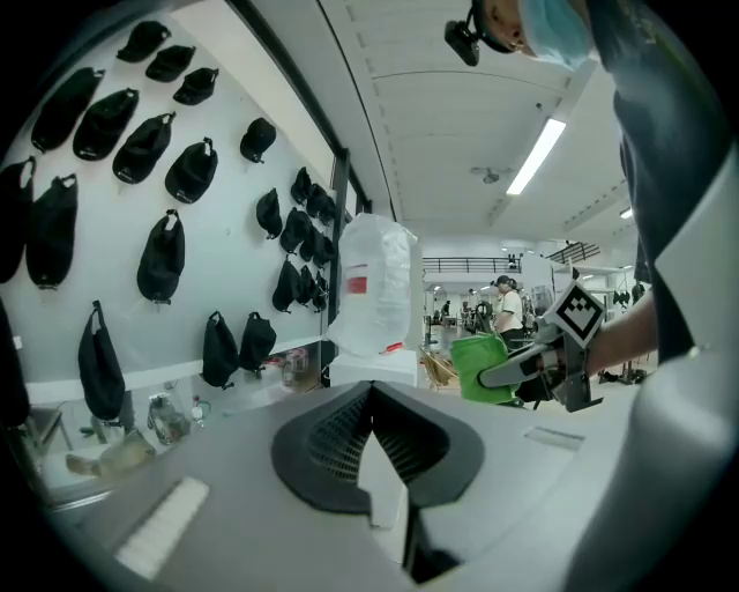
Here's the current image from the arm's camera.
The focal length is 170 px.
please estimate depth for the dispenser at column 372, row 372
0.489 m
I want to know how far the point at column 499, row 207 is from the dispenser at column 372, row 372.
3.563 m
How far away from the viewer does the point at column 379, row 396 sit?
0.094 m
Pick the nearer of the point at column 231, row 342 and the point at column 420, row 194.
the point at column 231, row 342
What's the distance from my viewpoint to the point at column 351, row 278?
0.576 m
